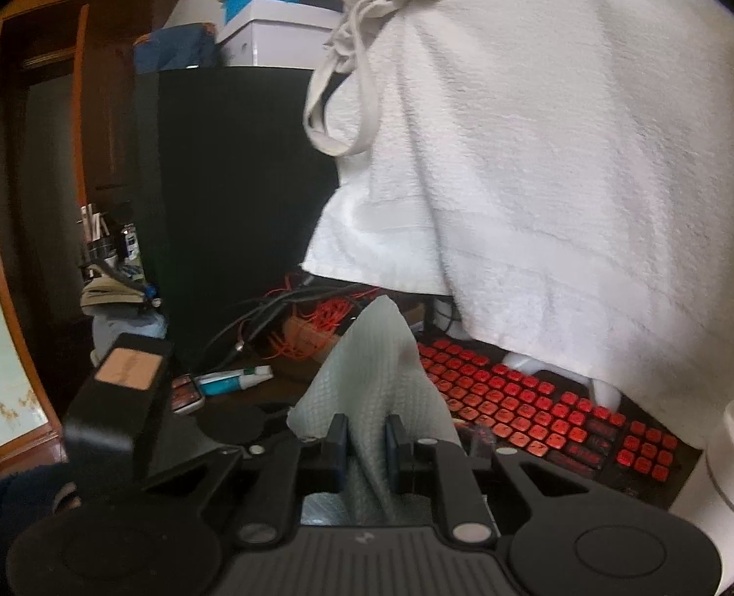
Question: how far away is the red-lit keyboard at (540, 406) from the spot at pixel (192, 187)
(in cm) Reply in plain English.
Answer: Straight line: 44.6 centimeters.

Question: How long would a straight line from the spot at pixel (397, 274) to the spot at pixel (557, 243) be? (in cm) Reply in plain English.
Answer: I get 20.6 centimeters.

Question: please estimate depth for the red-lit keyboard at (540, 406)
(in cm) Reply in plain English.
Answer: Roughly 30.7 centimeters.

Question: what is distance of the spot at pixel (192, 187) to the camera
(in cm) Reply in plain English.
Answer: Depth: 38.7 centimeters.

Question: quick check: the spot at pixel (397, 274) or the spot at pixel (557, 243) closer to cam? Reply in plain English.
Answer: Pretty sure it's the spot at pixel (557, 243).

Question: For this image, determine the depth of the spot at pixel (147, 175). (in cm) Reply in plain English.
Answer: Roughly 36.1 centimeters from the viewpoint.

